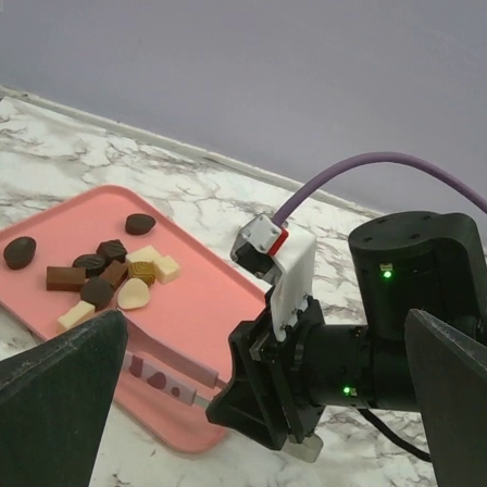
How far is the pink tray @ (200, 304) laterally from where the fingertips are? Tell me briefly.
From here, 9.0 cm left.
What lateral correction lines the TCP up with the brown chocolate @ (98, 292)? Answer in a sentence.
I'd say 17.9 cm left.
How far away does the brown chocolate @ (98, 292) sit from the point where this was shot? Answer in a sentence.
That's 46.7 cm.
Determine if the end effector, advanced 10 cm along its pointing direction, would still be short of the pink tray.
Yes.
